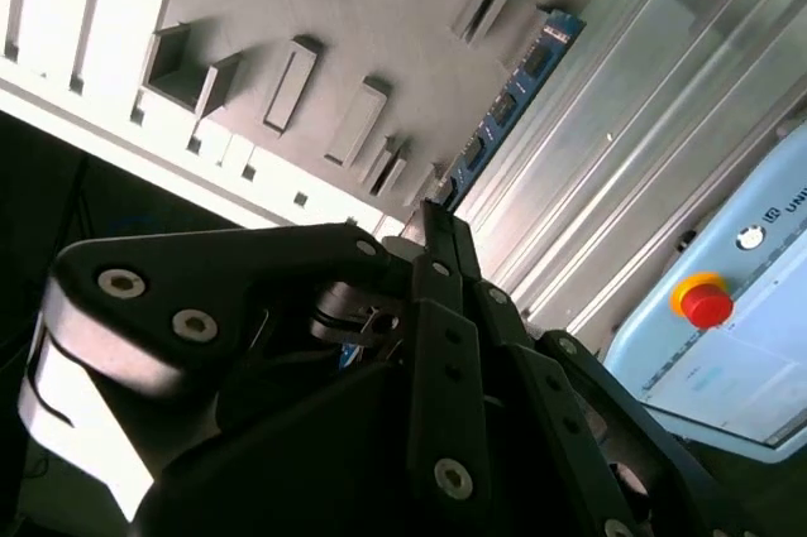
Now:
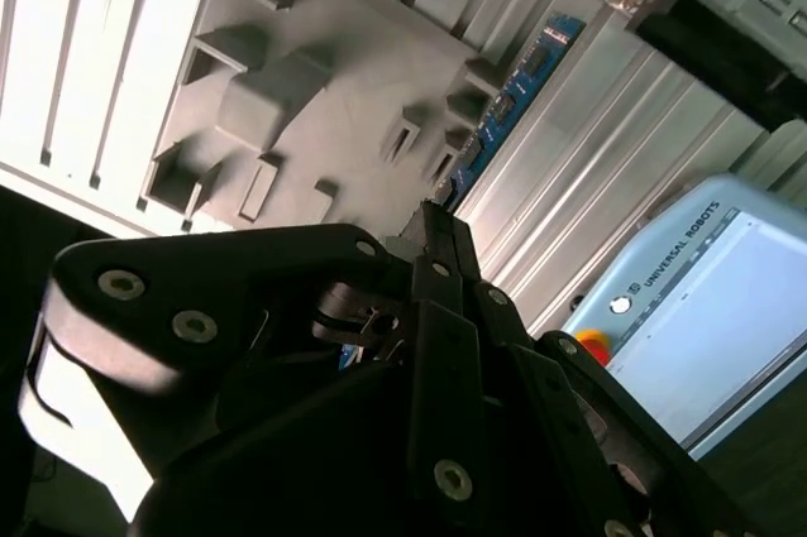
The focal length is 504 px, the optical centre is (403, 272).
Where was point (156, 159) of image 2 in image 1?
[159, 33]
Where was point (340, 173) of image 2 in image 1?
[396, 66]
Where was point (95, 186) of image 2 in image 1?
[77, 90]
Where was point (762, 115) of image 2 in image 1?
out of view
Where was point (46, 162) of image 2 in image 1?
[12, 57]
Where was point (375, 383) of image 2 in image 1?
on the gripper
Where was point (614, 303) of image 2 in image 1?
[742, 236]
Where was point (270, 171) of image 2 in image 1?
[306, 59]
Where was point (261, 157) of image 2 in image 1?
[294, 39]
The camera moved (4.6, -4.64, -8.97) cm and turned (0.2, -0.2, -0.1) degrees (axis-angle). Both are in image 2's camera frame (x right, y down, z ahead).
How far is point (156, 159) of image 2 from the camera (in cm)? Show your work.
In image 1: (159, 33)
Lens distortion: small
Corrected for the turn = (159, 33) rotated by (-0.2, 0.2, 0.1) degrees = (162, 35)
Parallax in y = 35 − 159 = -124 px
Pixels from centre = 35 − 272 = -237 px
Depth = (focal length × move down − pixels from centre × move ahead) / parallax = (504 × (-4.64) − (-237) × (-8.97)) / (-124) = (-2338.56 − 2125.89) / (-124) = -4464.45 / (-124) = 36.0 cm
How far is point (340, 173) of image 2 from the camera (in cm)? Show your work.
In image 1: (396, 66)
Lens distortion: small
Corrected for the turn = (396, 66) rotated by (-0.2, 0.2, 0.1) degrees = (398, 68)
Parallax in y = 68 − 173 = -105 px
Pixels from centre = 68 − 272 = -204 px
Depth = (focal length × move down − pixels from centre × move ahead) / parallax = (504 × (-4.64) − (-204) × (-8.97)) / (-105) = (-2338.56 − 1829.88) / (-105) = -4168.44 / (-105) = 39.7 cm
